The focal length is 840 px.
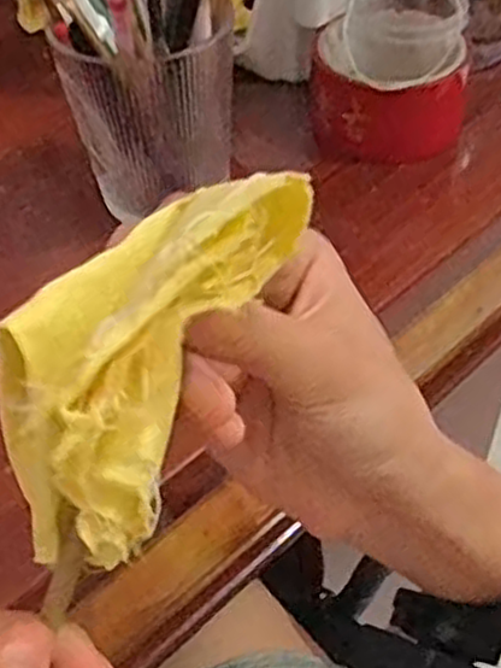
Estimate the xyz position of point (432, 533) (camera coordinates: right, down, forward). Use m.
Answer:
(0.059, 0.064, 0.265)

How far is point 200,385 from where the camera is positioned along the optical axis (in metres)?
0.201

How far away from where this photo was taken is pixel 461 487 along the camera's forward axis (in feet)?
0.855

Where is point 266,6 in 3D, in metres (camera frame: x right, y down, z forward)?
(0.010, -0.185, 0.520)

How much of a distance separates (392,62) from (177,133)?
0.434 ft

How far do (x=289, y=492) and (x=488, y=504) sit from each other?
6.7 cm

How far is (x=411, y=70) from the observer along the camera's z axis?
0.490 metres

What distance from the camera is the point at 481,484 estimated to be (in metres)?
0.270

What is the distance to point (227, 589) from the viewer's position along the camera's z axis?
0.501 metres

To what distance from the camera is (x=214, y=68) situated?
42.4 cm

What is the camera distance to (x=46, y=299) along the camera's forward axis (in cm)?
17.7

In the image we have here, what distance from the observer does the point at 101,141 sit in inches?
17.50

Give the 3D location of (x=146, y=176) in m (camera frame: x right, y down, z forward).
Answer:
(-0.053, -0.079, 0.457)

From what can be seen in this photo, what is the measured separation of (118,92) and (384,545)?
0.841 ft

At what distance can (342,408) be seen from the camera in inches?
8.93
